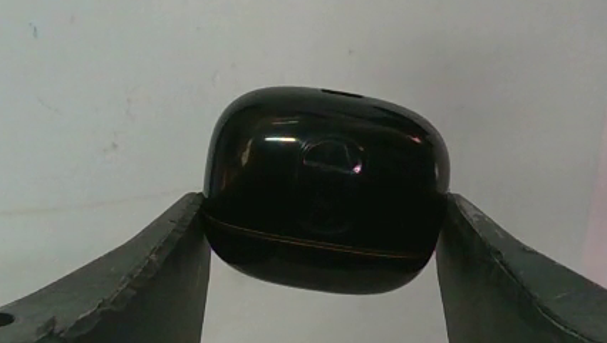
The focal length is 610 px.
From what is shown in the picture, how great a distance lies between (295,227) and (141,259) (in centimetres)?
3.8

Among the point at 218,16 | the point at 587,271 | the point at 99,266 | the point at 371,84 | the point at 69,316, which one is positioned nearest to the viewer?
the point at 69,316

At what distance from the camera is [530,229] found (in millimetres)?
590

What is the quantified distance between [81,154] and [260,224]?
0.22m

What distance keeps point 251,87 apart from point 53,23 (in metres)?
0.12

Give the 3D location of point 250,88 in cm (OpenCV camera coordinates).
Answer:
(-3.2, -5.0, 36.7)

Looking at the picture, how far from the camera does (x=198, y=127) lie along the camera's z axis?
1.158ft

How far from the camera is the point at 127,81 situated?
1.056 ft

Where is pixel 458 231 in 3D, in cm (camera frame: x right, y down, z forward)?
(3.1, 1.2, 12.1)

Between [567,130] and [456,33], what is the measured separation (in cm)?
20.2

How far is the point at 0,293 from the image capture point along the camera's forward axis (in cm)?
31.1

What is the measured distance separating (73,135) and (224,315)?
152 mm

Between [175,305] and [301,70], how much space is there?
0.961ft

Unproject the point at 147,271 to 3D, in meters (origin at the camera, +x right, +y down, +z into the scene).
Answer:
(-0.023, 0.015, 0.095)

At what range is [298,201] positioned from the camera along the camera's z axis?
0.417ft

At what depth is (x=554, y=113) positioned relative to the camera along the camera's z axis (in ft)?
1.88

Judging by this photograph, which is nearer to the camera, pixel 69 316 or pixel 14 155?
pixel 69 316

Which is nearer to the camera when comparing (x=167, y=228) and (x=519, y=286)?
(x=519, y=286)

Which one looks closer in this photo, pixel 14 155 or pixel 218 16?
pixel 14 155

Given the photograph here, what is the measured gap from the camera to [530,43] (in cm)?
52.4

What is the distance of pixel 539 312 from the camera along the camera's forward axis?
77mm

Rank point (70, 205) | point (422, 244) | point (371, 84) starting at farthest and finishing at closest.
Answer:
point (371, 84)
point (70, 205)
point (422, 244)

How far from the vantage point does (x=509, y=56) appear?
51.1 centimetres
